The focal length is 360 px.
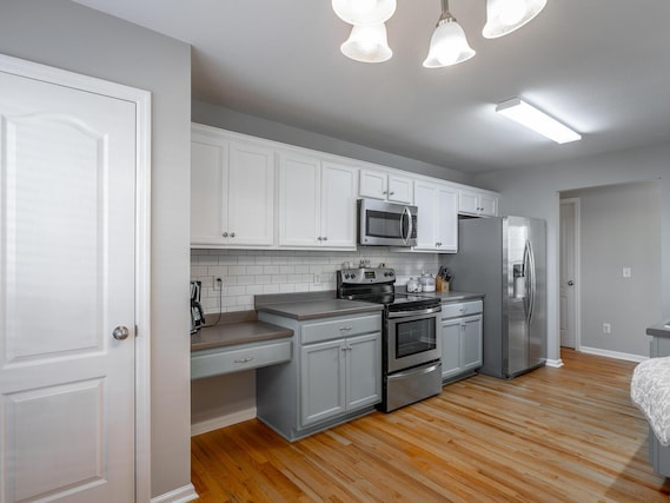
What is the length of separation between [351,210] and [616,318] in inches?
163

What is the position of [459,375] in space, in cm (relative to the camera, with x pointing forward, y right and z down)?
(400, 135, 134)

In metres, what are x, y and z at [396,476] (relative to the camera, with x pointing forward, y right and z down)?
(2.24, 0.37, 1.37)

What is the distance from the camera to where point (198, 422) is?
2.72 meters

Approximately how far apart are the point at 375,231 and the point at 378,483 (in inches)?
80.3

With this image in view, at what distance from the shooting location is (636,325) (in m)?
4.83

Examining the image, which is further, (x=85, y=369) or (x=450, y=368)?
(x=450, y=368)

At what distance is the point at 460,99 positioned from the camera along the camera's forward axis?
277cm

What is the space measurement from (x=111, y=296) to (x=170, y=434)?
806mm

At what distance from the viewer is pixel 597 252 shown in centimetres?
518

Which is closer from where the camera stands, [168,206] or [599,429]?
[168,206]

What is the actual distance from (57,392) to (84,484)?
47 centimetres

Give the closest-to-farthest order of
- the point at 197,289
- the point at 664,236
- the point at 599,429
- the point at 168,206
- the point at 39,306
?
the point at 39,306, the point at 168,206, the point at 197,289, the point at 599,429, the point at 664,236

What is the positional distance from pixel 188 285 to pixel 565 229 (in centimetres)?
546

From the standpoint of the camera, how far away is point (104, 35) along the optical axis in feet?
5.72

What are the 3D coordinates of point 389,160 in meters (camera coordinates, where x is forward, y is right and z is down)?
(4.29, 0.63, -1.06)

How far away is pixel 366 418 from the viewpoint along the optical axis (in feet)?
9.95

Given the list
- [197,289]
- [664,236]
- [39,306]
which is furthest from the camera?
[664,236]

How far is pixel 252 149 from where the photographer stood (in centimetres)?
272

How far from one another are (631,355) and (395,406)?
12.3 feet

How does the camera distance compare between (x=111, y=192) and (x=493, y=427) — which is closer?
(x=111, y=192)

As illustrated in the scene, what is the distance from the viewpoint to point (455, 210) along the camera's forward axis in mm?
4431

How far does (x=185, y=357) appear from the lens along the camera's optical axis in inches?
78.0
